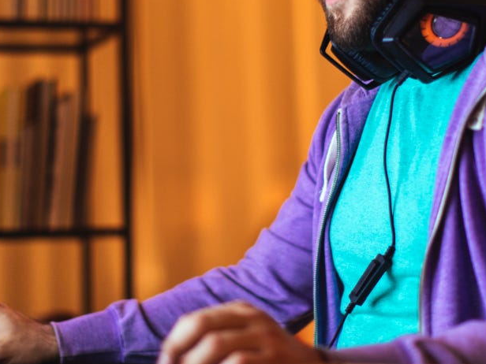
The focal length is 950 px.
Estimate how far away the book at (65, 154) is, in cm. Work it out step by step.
Opposite edges: (69, 96), (60, 228)
Actual span ~ 34.8 cm
Span in the image = sqrt((69 - 60)**2 + (228 - 96)**2) = 132 px
Depth = focal length * actual span / span in the image = 950 * 34.8 / 132 = 250.5 cm
